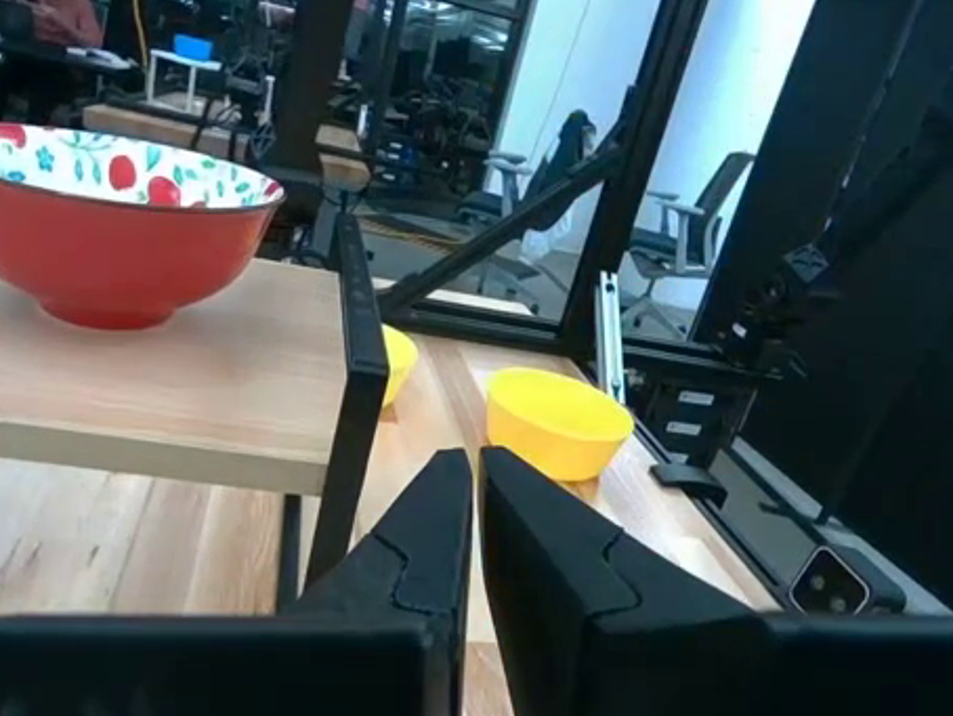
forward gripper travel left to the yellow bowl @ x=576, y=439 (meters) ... 0.352
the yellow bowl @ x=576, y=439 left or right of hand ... right
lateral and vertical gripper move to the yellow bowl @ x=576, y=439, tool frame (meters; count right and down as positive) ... [0.105, 0.166]
